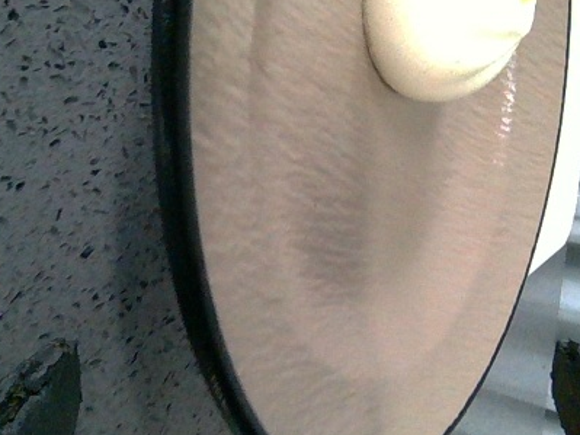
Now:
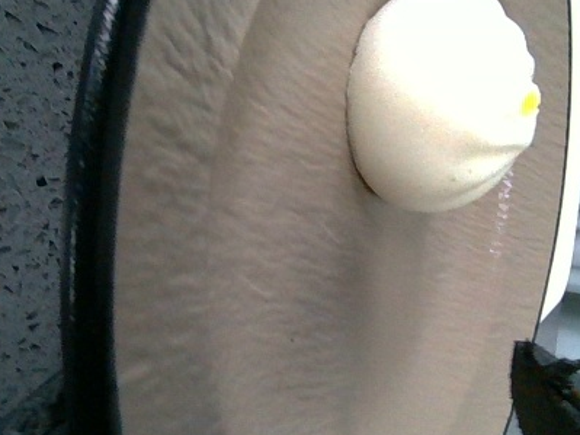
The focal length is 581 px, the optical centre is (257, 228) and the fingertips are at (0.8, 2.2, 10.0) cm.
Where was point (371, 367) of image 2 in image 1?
[384, 248]
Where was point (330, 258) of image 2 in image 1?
[347, 137]
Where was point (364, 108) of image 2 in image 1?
[377, 1]
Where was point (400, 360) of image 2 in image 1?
[410, 248]
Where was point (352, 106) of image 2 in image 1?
out of view
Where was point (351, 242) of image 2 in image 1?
[365, 127]
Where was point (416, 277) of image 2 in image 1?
[425, 176]
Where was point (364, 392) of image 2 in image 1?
[377, 270]
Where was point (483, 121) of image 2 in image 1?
[483, 8]
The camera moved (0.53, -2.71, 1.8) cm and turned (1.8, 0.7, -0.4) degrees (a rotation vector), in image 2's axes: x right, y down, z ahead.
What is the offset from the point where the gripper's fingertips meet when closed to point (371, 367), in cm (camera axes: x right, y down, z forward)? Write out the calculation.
Same point in image 1: (384, 248)
Lens distortion: small
Without the rotation = (384, 248) rotated by (-1.8, -0.7, 0.4) degrees = (377, 267)
Parallax in y = 267 − 367 = -100 px
Pixels from centre = 267 − 228 = 39 px
Depth = (focal length × move down − pixels from centre × move ahead) ÷ parallax = (581 × (-2.71) − 39 × 1.8) ÷ (-100) = (-1574.51 − 70.2) ÷ (-100) = -1644.71 ÷ (-100) = 16.4 cm
Right of the camera = (x − centre x) × depth ÷ focal length = (371 − 257) × 16.4 ÷ 581 = 3.2 cm
Down from the camera = (y − centre y) × depth ÷ focal length = (367 − 228) × 16.4 ÷ 581 = 3.9 cm
Offset = (right, down, depth) − fingertips = (3.2, 3.9, 16.4) − (0.8, 2.2, 10.0) = (2.4, 1.7, 6.4) cm
Between the fingers? no
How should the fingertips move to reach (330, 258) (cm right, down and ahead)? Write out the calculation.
Same point in image 1: (347, 137)
Lens distortion: small
Without the rotation = (347, 137) rotated by (-1.8, -0.7, 0.4) degrees = (340, 156)
Parallax in y = 156 − 258 = -102 px
Pixels from centre = 156 − 228 = -72 px
Depth = (focal length × move down − pixels from centre × move ahead) ÷ parallax = (581 × (-2.71) − (-72) × 1.8) ÷ (-102) = (-1574.51 − (-129.6)) ÷ (-102) = -1444.91 ÷ (-102) = 14.2 cm
Right of the camera = (x − centre x) × depth ÷ focal length = (330 − 257) × 14.2 ÷ 581 = 1.8 cm
Down from the camera = (y − centre y) × depth ÷ focal length = (258 − 228) × 14.2 ÷ 581 = 0.7 cm
Offset = (right, down, depth) − fingertips = (1.8, 0.7, 14.2) − (0.8, 2.2, 10.0) = (1.0, -1.5, 4.2) cm
Between the fingers? no
